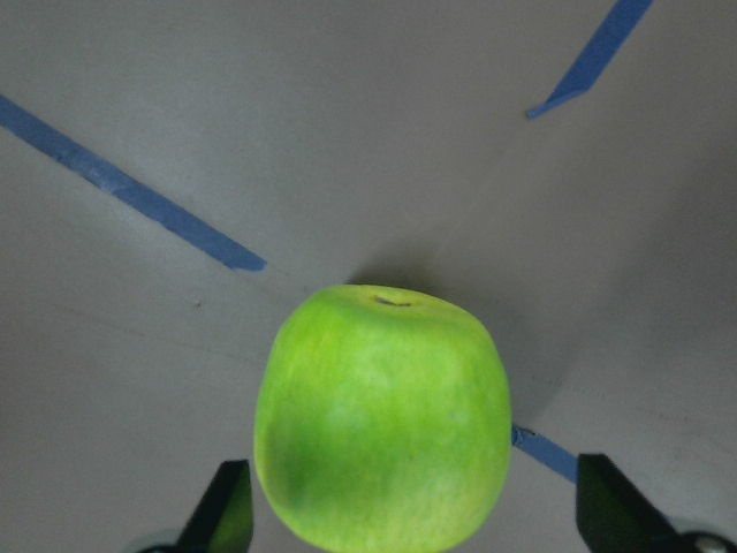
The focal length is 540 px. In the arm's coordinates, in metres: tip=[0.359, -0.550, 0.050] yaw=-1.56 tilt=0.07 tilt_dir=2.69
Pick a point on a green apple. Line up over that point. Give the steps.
Green apple: pixel (382, 446)
Where the gripper would land: (410, 469)
Offset right in the image: about -0.008 m
Offset up in the image: about 0.018 m
Image right, in the arm's axes = (cos(yaw), sin(yaw)) = (cos(-1.56), sin(-1.56)) = (0.011, -1.000)
Image up, in the arm's axes = (-sin(yaw), cos(yaw)) = (1.000, 0.011)
Move = offset right * image right + offset up * image up = -0.008 * (0.011, -1.000) + 0.018 * (1.000, 0.011) = (0.018, 0.008) m
Goal = tip + move = (0.359, -0.550) + (0.018, 0.008) = (0.377, -0.542) m
Distance to move = sqrt(0.018^2 + 0.008^2) = 0.01970 m
Lined up before the move (within 0.02 m)? 0.01970 < 0.02, so yes
